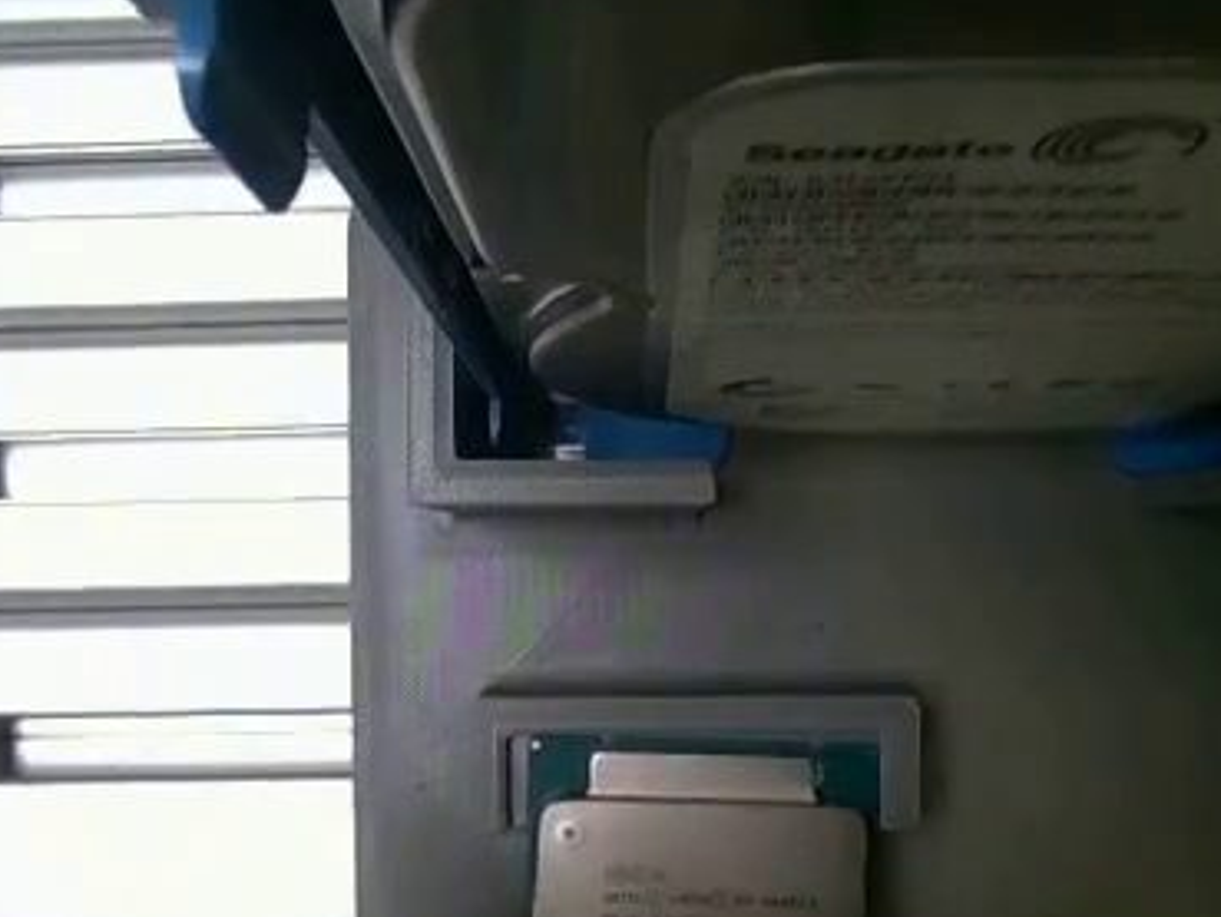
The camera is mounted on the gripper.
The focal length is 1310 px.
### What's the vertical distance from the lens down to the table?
The camera is at 180 mm.

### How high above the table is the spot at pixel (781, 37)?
Its height is 127 mm.

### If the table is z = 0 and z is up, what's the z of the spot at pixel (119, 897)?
It's 0 mm up.

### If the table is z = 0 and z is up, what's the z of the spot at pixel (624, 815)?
Its height is 17 mm.

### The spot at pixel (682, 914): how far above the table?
It's 18 mm up.

